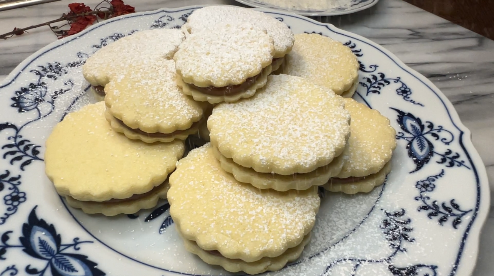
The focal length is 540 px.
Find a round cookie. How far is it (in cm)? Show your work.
Position in the image: (236, 210)
Edges: (169, 189), (307, 234)
Apparent size = sqrt((307 - 169)^2 + (234 - 189)^2) = 145 px
Actual size: about 6.0 cm
Depth = focal length * actual size / apparent size = 540 * 6.0 / 145 = 22.3 cm
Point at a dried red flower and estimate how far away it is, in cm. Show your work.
Position in the image: (80, 24)
Edges: (63, 36), (94, 15)
Apparent size = sqrt((94 - 63)^2 + (36 - 15)^2) = 37 px
Actual size: about 2.5 cm
Depth = focal length * actual size / apparent size = 540 * 2.5 / 37 = 36.5 cm
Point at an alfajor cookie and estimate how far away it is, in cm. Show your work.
Position in the image: (282, 127)
Edges: (209, 135), (349, 121)
Apparent size = sqrt((349 - 209)^2 + (135 - 121)^2) = 141 px
Actual size: about 6.0 cm
Depth = focal length * actual size / apparent size = 540 * 6.0 / 141 = 23.0 cm
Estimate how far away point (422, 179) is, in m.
0.248
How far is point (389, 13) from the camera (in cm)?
41.2
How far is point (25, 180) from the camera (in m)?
0.247
